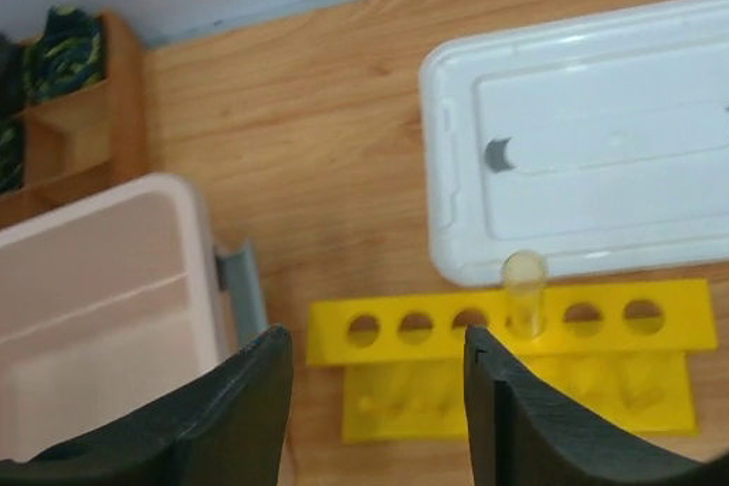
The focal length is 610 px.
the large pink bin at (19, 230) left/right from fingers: 233 millimeters left
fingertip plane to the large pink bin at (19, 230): 177 millimeters
